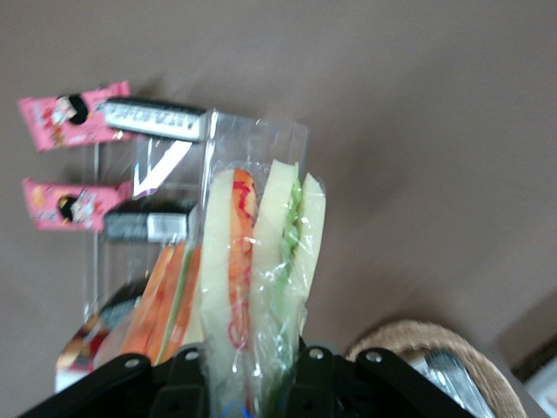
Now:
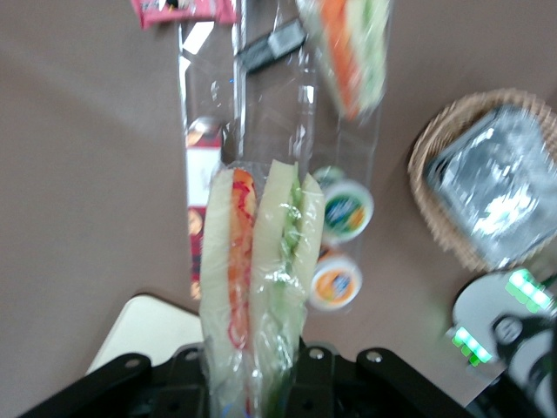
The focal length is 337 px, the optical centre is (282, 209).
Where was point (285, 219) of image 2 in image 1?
moved
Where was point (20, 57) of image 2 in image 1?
out of view
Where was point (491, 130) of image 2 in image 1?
hidden
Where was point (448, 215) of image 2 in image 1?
out of view
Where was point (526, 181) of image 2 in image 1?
out of view
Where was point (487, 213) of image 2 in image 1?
out of view
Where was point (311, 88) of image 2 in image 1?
hidden
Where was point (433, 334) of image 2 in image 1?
out of view
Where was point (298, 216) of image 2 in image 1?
moved
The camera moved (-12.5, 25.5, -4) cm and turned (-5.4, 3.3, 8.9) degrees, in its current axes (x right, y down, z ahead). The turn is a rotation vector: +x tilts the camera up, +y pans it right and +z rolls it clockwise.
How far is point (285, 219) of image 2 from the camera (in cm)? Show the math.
Same point in image 1: it moved, so can't triangulate
Estimated depth: about 13.9 cm
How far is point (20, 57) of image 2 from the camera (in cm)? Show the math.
Same point in image 1: out of view, so can't triangulate
Estimated depth: about 45.0 cm
